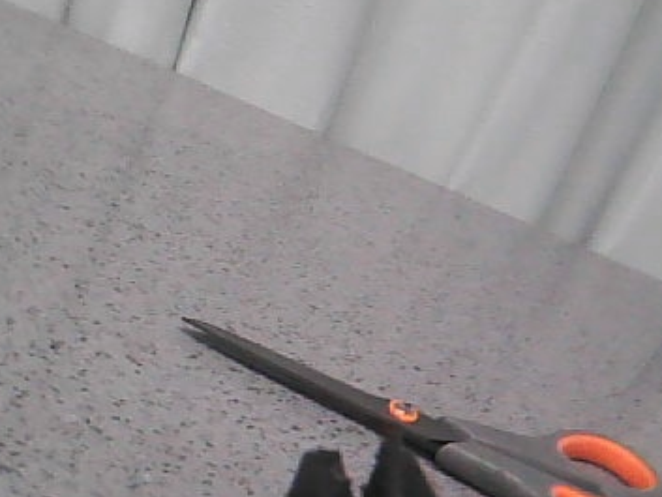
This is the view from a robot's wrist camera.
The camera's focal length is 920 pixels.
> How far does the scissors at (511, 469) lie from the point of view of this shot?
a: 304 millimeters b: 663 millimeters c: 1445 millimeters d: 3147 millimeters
a: 304 millimeters
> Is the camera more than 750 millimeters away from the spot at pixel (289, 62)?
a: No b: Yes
a: No
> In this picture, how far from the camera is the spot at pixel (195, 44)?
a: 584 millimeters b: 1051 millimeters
a: 584 millimeters
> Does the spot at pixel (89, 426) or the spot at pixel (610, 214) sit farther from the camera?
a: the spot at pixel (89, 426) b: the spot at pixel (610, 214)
b: the spot at pixel (610, 214)
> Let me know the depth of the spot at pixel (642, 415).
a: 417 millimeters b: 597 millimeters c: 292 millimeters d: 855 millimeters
a: 417 millimeters
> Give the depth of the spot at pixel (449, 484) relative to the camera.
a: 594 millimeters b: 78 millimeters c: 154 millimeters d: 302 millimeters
d: 302 millimeters
